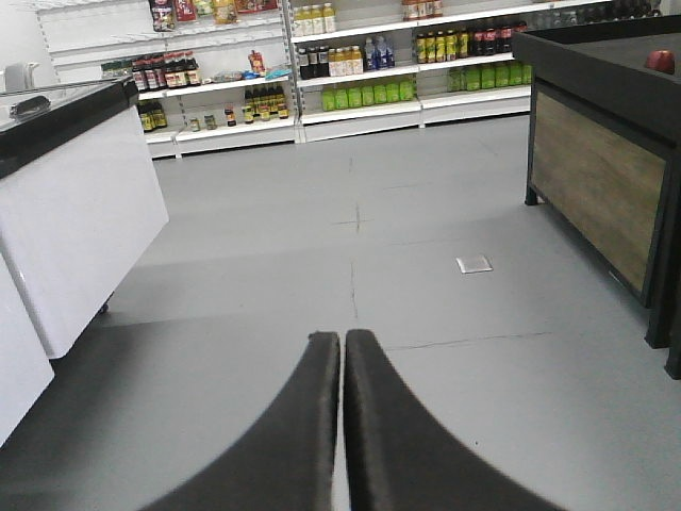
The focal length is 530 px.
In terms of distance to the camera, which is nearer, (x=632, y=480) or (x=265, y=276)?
(x=632, y=480)

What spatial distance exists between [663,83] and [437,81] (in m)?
3.055

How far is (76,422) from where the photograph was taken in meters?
1.507

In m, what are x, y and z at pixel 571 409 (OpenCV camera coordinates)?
(0.585, 0.424, 1.320)

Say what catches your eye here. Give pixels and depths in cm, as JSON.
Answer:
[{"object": "wood panel", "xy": [596, 175], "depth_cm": 170.8}, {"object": "grey floor", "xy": [319, 265], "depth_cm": 216.7}, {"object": "small square floor plate", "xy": [474, 263], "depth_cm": 202.8}, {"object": "white freezer cabinet", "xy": [76, 213], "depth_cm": 134.3}]

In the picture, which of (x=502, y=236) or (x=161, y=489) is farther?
(x=502, y=236)

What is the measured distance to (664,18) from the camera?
7.011 feet

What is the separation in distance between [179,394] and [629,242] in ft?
4.558

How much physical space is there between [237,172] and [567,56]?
7.441 feet

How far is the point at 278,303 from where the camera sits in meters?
1.944

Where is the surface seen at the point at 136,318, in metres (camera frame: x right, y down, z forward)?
(-0.743, 0.297, 1.972)

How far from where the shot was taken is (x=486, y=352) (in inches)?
61.13

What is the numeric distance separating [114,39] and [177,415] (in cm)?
346.9

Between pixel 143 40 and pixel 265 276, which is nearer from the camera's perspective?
pixel 265 276

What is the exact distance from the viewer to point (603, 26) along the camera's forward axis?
213.4 cm

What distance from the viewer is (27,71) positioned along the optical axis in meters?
2.546

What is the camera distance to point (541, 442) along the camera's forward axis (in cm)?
124.5

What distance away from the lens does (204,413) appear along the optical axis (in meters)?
1.475
